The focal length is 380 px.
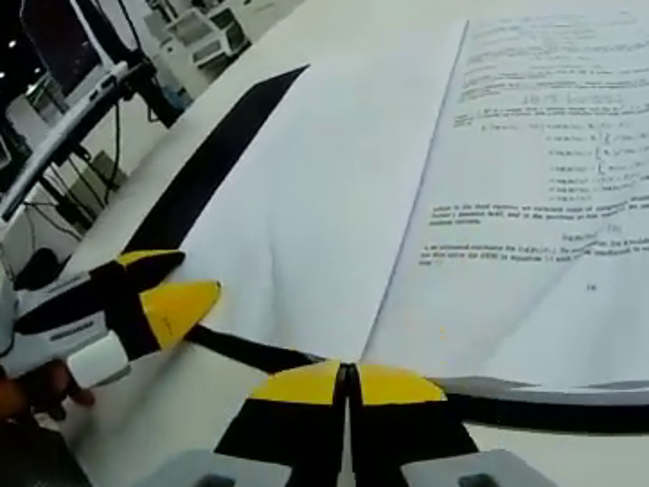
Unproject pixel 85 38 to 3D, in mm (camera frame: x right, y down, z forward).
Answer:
(-325, -261, 377)

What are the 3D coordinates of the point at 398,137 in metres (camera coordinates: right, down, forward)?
(0.042, -0.060, 0.207)

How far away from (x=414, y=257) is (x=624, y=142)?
0.105 m

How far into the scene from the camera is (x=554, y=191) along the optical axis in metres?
0.128

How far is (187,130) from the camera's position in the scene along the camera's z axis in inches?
19.15

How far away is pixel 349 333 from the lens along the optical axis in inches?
5.57

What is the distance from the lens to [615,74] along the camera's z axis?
142mm

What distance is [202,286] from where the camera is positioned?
201mm

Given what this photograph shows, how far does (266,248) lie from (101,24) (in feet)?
1.568

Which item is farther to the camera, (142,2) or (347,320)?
(142,2)

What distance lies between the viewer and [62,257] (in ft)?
4.932

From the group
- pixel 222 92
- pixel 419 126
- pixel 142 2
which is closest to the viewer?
pixel 419 126

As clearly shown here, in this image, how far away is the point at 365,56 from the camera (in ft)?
1.059

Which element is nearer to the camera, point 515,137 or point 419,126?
point 515,137

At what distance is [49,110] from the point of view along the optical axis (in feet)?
14.067

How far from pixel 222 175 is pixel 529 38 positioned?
0.268m

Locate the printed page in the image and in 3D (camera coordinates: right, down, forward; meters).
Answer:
(595, 175), at (0.107, -0.024, 0.120)

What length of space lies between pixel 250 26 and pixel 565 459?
300.7 centimetres
